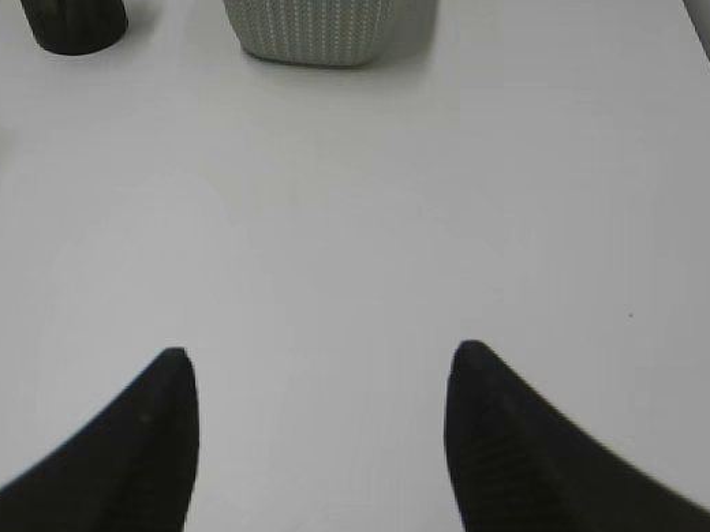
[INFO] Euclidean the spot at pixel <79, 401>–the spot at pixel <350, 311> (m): 0.15
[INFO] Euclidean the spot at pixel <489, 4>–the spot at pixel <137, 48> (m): 0.30
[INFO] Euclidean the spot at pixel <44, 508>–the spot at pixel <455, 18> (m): 0.57
